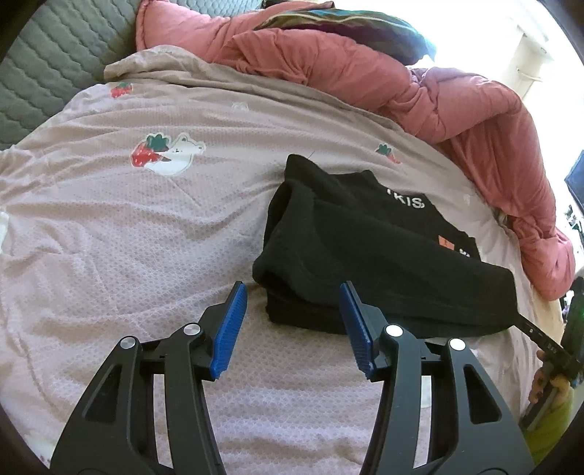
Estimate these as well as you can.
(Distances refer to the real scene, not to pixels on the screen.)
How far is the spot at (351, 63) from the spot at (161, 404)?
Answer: About 63.3 cm apart.
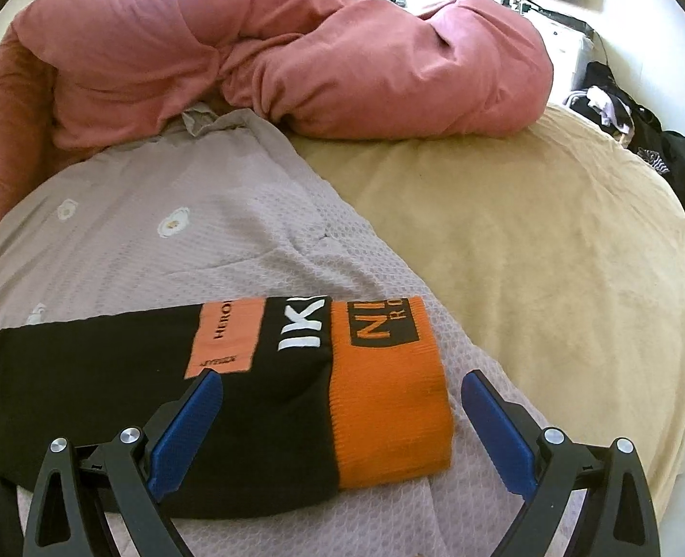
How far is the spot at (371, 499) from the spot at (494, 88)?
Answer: About 38.7 cm apart.
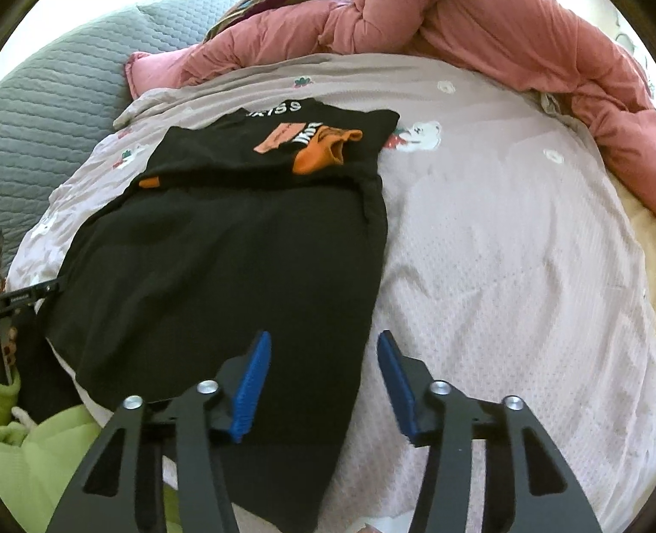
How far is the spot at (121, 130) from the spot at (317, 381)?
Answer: About 95.1 cm apart.
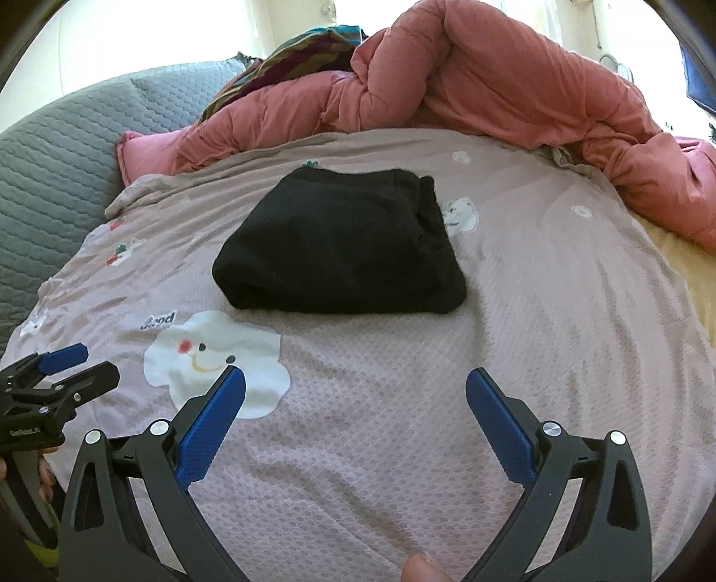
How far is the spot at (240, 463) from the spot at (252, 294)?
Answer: About 12.9 cm apart.
